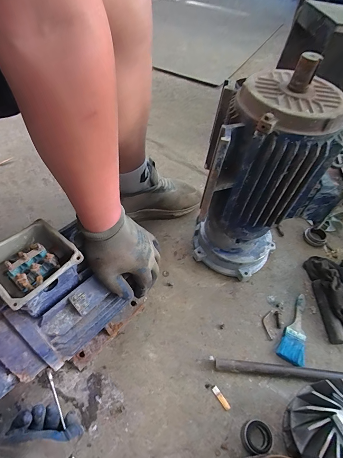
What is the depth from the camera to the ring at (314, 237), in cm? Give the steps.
Edges: (302, 237), (326, 237)
Actual span across the line of sight ≈ 6.3 cm
Apparent span = 326 - 302 = 24 px
Focal length ≈ 270 px
Depth = focal length · actual span / apparent span = 270 · 6.3 / 24 = 70.9 cm
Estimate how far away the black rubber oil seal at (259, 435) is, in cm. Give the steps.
Edges: (256, 419), (256, 455)
Actual span across the line of sight ≈ 5.9 cm
Apparent span = 455 - 419 = 36 px
Depth = focal length · actual span / apparent span = 270 · 5.9 / 36 = 44.2 cm
